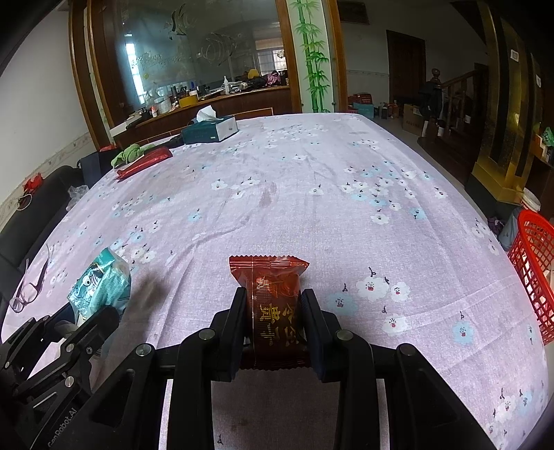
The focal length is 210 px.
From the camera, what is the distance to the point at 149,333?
0.14 metres

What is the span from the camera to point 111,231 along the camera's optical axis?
0.899 ft

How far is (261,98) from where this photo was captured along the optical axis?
0.92 meters

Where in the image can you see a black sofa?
(31, 208)

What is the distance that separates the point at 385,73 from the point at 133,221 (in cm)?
495.8

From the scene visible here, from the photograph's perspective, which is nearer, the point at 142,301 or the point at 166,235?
the point at 142,301

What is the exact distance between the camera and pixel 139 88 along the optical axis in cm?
98.7

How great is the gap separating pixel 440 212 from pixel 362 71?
181.40 inches

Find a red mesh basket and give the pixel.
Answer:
(535, 270)

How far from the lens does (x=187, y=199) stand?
0.29m

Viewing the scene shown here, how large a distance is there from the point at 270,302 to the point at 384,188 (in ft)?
0.76

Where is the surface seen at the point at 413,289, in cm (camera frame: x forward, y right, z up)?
(13.9, 11.2, -4.1)

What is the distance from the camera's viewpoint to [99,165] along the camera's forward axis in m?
0.96

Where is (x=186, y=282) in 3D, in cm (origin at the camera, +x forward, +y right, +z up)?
(18.2, -7.9, -4.0)

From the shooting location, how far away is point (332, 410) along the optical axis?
0.09m

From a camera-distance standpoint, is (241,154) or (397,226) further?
(241,154)

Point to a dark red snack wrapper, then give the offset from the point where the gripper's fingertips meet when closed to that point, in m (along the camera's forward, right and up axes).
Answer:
(274,305), offset (-0.026, -0.001, 0.003)

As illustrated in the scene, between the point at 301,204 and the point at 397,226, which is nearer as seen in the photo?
the point at 397,226

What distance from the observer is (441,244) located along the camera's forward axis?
16.3cm

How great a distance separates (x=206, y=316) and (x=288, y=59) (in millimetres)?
1144
